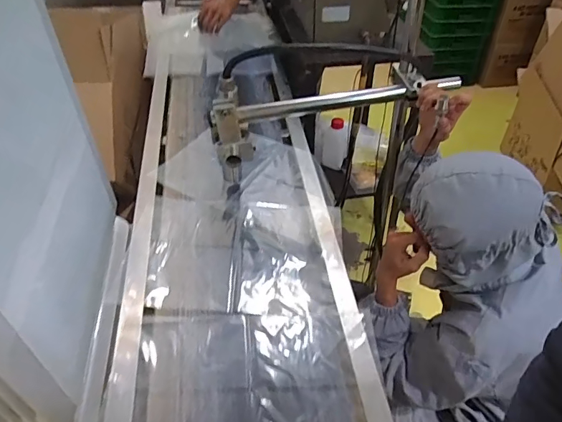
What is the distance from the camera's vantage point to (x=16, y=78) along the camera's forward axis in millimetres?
746

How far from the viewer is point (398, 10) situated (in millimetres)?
1237

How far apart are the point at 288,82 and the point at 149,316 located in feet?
2.965

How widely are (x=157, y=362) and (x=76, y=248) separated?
34.1 centimetres

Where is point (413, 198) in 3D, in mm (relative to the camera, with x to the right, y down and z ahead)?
(227, -22, 725)

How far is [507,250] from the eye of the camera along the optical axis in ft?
2.163

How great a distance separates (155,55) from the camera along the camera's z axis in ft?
4.691

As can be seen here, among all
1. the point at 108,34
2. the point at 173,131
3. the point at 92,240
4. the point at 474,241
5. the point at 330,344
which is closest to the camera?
the point at 474,241

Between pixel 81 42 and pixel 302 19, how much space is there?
665 mm

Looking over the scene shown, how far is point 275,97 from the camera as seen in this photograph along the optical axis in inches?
56.39

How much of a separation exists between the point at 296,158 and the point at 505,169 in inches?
22.71

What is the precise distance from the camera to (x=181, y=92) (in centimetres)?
125.1

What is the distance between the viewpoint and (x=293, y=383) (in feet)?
2.211

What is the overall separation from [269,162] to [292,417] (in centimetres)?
61.7

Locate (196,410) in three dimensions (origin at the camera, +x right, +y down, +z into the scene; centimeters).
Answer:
(-12.2, 29.0, 64.2)

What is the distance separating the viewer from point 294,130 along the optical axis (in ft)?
3.723

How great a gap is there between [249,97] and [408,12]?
56.1 centimetres

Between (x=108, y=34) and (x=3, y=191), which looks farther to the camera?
(x=108, y=34)

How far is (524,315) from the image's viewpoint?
2.217ft

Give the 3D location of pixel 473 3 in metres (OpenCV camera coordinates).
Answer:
(1.107, -1.194, 2.406)

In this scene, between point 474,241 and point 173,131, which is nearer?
point 474,241

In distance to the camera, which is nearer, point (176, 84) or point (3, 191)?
point (3, 191)

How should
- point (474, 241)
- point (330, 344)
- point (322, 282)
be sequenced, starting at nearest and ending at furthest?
point (474, 241) < point (330, 344) < point (322, 282)
